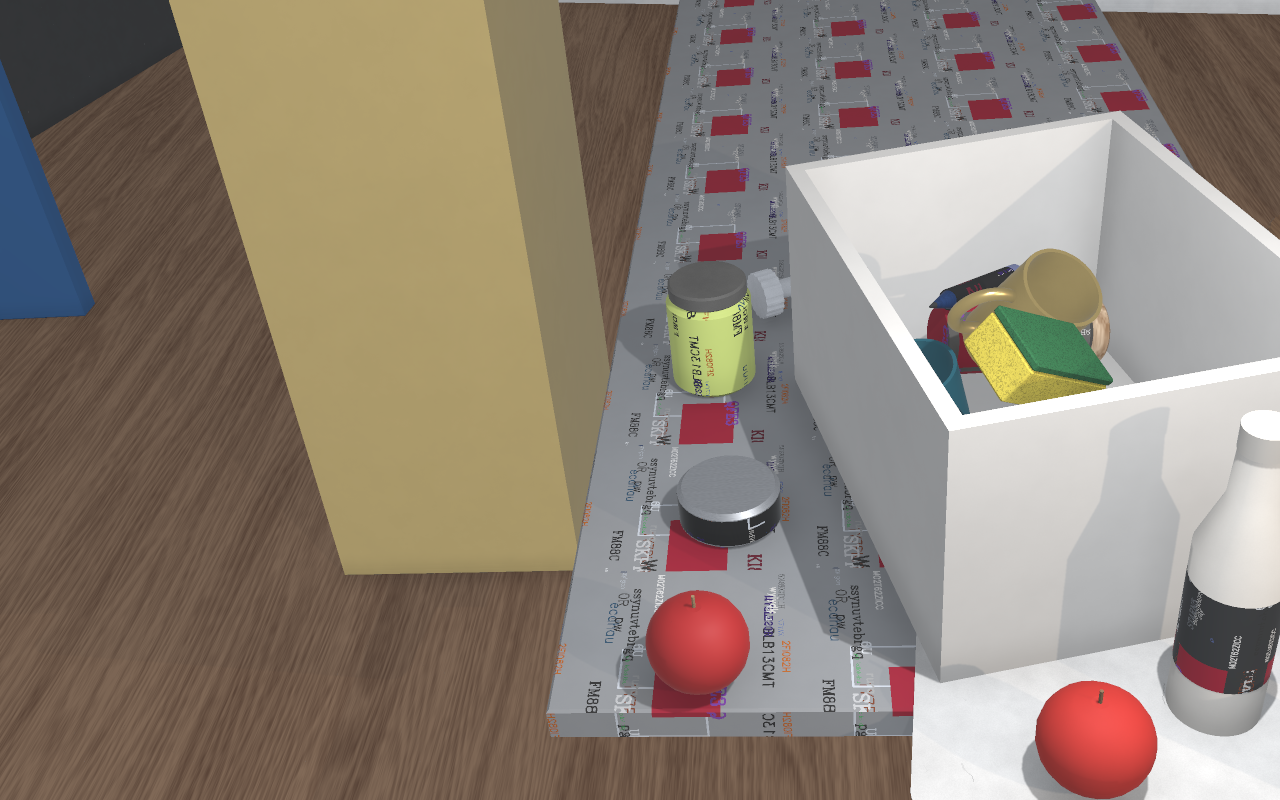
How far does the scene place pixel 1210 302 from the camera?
3.416 ft

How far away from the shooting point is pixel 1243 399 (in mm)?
836

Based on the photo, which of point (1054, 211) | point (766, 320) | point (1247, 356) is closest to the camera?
point (1247, 356)

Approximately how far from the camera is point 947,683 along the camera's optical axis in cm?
93.5

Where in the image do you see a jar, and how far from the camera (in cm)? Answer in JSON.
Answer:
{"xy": [710, 328], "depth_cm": 120.5}

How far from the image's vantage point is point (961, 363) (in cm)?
109.5

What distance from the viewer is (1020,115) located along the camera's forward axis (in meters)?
1.70

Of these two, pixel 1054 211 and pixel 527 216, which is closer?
pixel 1054 211

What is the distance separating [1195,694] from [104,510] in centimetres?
222.2

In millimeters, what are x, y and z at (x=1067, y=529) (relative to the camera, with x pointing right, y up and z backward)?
(280, -85, -874)

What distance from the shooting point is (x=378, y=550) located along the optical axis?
2.31 metres

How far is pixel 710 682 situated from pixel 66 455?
222.0 cm

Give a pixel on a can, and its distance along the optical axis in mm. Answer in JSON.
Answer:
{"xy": [729, 501], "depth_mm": 1071}

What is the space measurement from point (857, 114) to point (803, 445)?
0.73 metres

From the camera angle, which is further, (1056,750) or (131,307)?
(131,307)

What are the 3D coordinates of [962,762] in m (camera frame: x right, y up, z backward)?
(0.213, -0.239, -0.878)

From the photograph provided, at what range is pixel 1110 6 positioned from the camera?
4.21m

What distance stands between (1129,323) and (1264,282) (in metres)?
0.23

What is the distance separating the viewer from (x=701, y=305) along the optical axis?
3.921 feet
